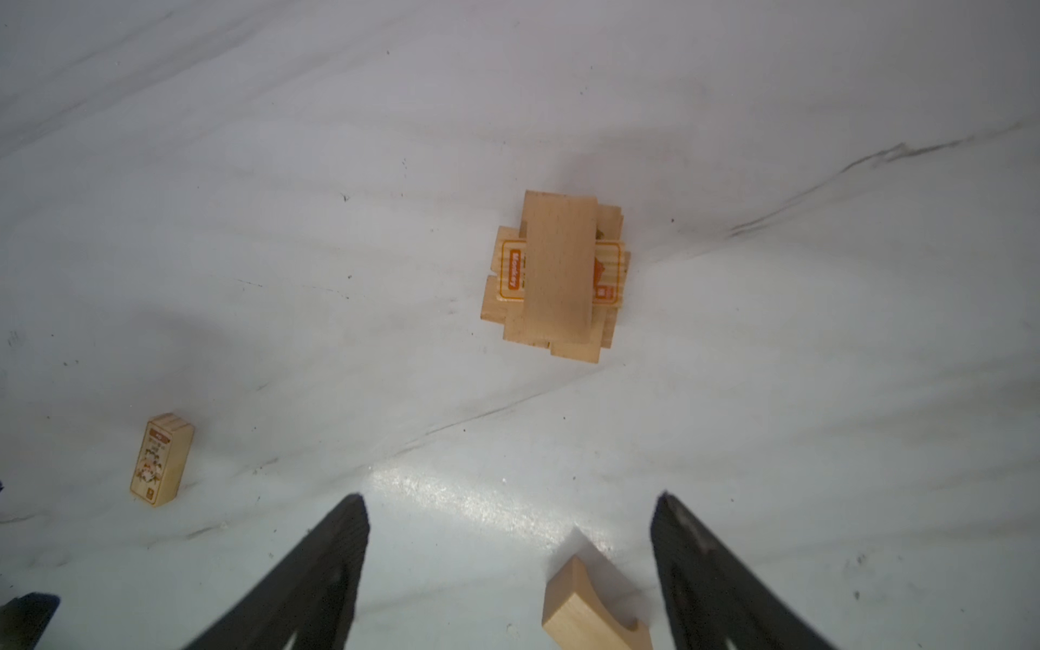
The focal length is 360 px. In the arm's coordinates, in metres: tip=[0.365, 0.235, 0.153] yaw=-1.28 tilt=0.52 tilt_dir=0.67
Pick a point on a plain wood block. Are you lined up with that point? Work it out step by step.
Plain wood block: pixel (558, 218)
Going straight down, the gripper lands at: (549, 395)
Offset right in the picture: about 0.011 m
Offset up in the picture: about 0.088 m
Picture right, in the arm's axes = (cos(yaw), sin(yaw)) = (cos(-1.28), sin(-1.28)) = (0.287, -0.958)
Picture up, in the arm's axes = (-sin(yaw), cos(yaw)) = (0.958, 0.287)
Move = offset right * picture right + offset up * picture up = 0.011 * (0.287, -0.958) + 0.088 * (0.958, 0.287) = (0.087, 0.015) m
Target = tip + move = (0.365, 0.235) + (0.087, 0.015) = (0.452, 0.250) m
Length of the move = sqrt(0.087^2 + 0.015^2) = 0.088 m
Lined up (within 0.02 m)? 0.088 >= 0.02, so no
